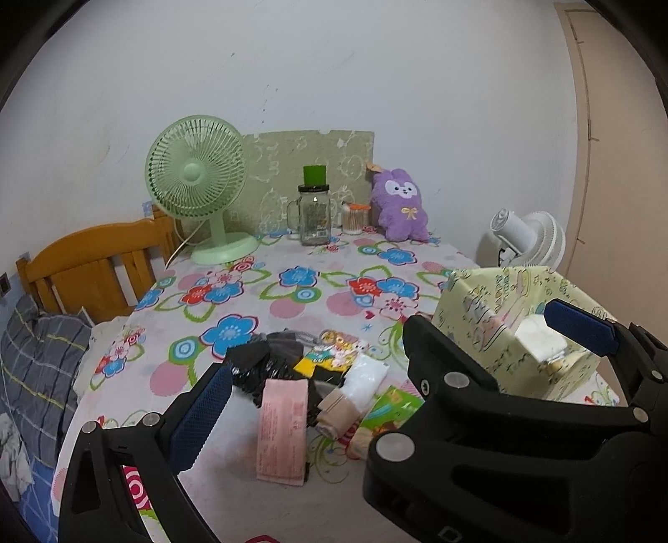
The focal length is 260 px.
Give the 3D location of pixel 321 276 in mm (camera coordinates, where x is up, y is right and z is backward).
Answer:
(28, -27, -459)

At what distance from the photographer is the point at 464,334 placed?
0.740ft

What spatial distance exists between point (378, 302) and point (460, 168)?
24.41 inches

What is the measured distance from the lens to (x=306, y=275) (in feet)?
1.519

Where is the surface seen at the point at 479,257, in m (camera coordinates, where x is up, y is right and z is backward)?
(0.136, 0.554, -0.881)

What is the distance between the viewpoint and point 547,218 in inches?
24.23

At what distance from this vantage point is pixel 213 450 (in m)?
0.179

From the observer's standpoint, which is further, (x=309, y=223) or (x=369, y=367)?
(x=309, y=223)

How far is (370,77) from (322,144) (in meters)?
0.251

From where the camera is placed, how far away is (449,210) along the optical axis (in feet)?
2.503

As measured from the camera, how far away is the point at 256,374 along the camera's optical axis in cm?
21.0

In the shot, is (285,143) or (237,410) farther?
(285,143)

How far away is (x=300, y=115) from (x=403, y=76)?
0.324 metres

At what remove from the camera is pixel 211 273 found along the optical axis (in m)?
0.480

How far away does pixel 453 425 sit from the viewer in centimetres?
5.4

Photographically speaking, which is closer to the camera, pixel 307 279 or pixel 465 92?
pixel 307 279

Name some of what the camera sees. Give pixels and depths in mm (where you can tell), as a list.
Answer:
- green lid (315, 175): 526 mm
- green desk fan (196, 184): 392 mm
- flowered tablecloth (292, 301): 389 mm
- pink packet (282, 435): 181 mm
- wooden headboard (96, 259)
- black bag (255, 368): 211 mm

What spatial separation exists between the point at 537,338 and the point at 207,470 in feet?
1.255
